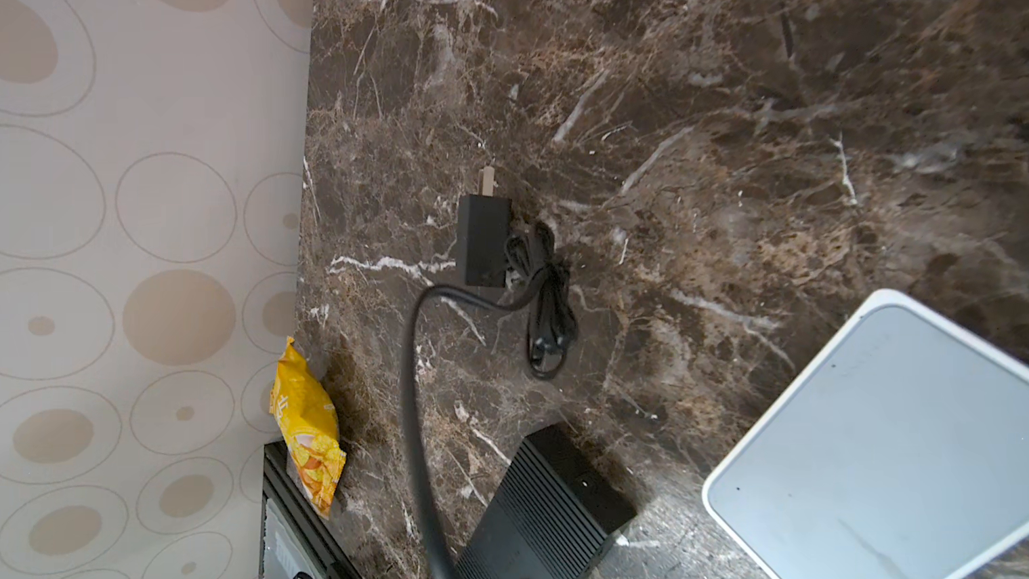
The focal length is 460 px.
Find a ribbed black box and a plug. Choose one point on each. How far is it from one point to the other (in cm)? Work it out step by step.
Ribbed black box: at (555, 516), depth ≈ 24.6 cm
Plug: at (483, 209), depth ≈ 26.8 cm
Gap across the image ≈ 16.6 cm
Depth gap = 26.8 - 24.6 = 2.2 cm
Straight-line distance = sqrt(gap across the image^2 + depth gap^2) = sqrt(16.6^2 + 2.2^2) = 16.7 cm
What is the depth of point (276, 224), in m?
0.54
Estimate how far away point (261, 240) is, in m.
0.54
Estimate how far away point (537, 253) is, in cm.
26.5
